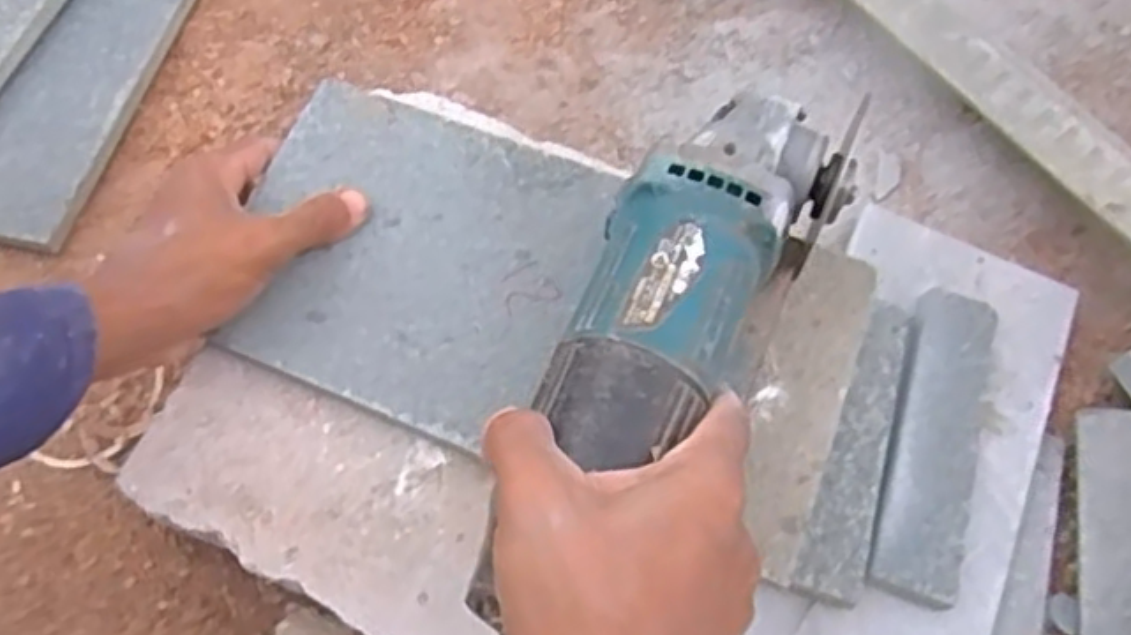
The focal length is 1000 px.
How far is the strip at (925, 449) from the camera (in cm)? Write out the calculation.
Opposite edges: (959, 294), (909, 601)
Actual size ≈ 15.0 cm
Size in pixels = √((959 − 909)² + (601 − 294)²) = 311 px
Distance from the camera = focal length × actual size ÷ size in pixels = 1000 × 15.0 ÷ 311 = 48.2 cm
